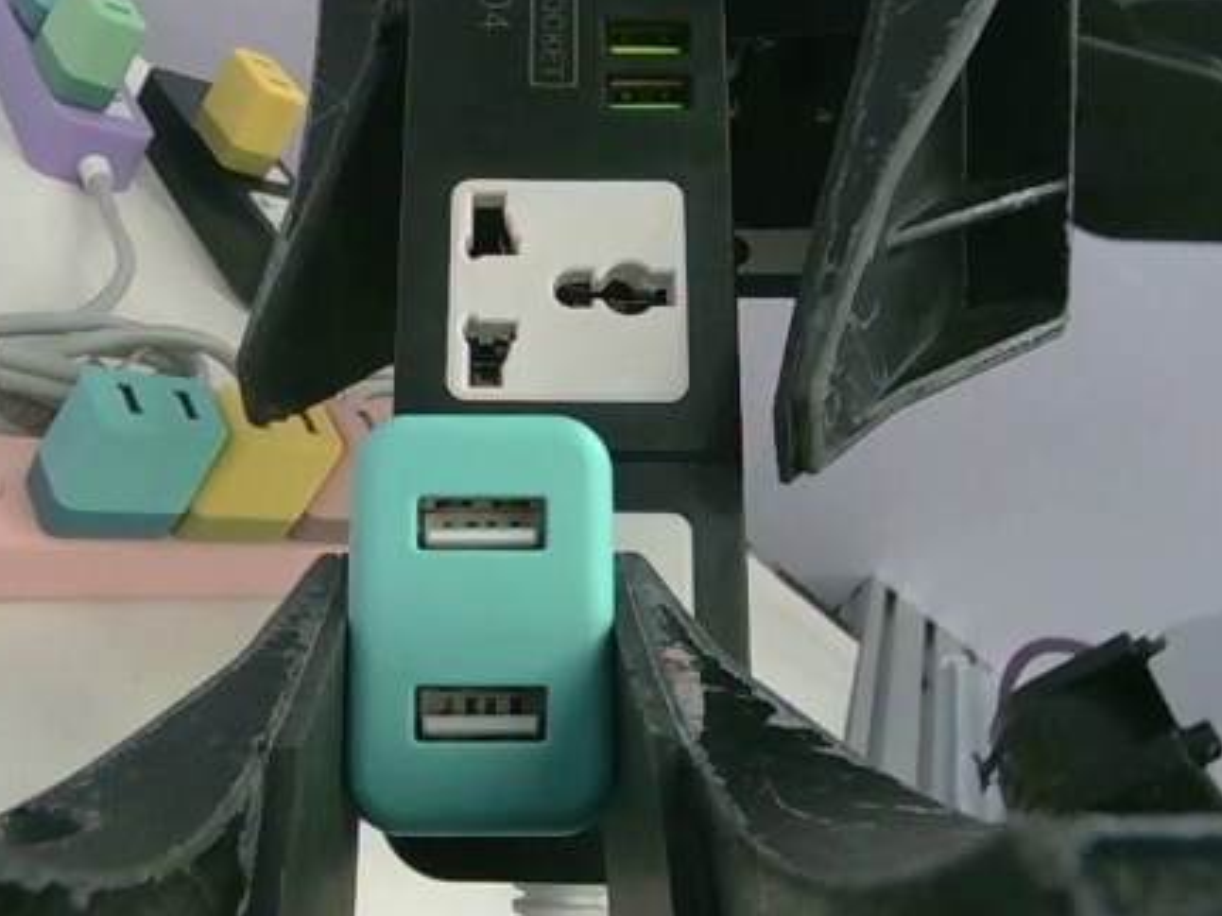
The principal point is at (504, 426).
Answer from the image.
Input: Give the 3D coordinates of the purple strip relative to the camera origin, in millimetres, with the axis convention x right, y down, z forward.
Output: (-193, -129, 534)
